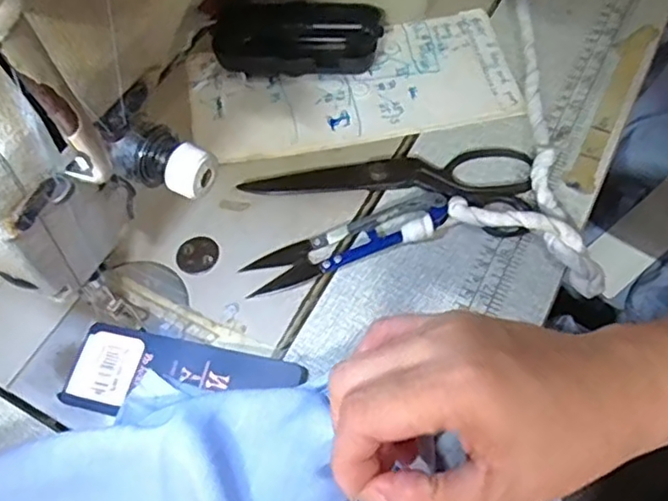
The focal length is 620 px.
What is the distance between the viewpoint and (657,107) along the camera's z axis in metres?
0.52

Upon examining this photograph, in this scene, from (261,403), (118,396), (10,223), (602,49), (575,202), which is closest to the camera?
(10,223)

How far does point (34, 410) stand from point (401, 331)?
0.20 metres

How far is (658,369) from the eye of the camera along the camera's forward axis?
23.0 centimetres

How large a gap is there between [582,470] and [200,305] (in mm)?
211

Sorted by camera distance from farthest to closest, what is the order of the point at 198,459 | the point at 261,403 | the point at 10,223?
the point at 261,403, the point at 198,459, the point at 10,223

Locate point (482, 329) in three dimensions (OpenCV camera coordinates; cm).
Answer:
(5.3, 2.8, 22.0)

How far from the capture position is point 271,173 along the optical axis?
1.254 ft

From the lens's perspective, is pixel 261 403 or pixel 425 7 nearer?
pixel 261 403

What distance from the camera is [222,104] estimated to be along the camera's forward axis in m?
0.41

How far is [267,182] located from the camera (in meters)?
0.38

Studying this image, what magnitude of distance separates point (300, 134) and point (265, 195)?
0.05 meters

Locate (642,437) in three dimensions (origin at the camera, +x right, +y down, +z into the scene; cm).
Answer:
(10.9, 6.6, 21.8)

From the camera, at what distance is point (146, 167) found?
23.5 cm

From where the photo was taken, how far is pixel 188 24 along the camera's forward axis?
1.456 ft

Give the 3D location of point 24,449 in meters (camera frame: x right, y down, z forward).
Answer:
(-0.138, 0.089, 0.277)

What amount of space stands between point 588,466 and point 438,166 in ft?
0.69

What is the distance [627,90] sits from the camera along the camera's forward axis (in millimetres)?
402

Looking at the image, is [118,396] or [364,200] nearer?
[118,396]

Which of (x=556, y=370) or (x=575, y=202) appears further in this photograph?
(x=575, y=202)

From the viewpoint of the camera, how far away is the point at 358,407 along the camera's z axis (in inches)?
8.25

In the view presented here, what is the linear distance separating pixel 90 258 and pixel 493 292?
0.20 m
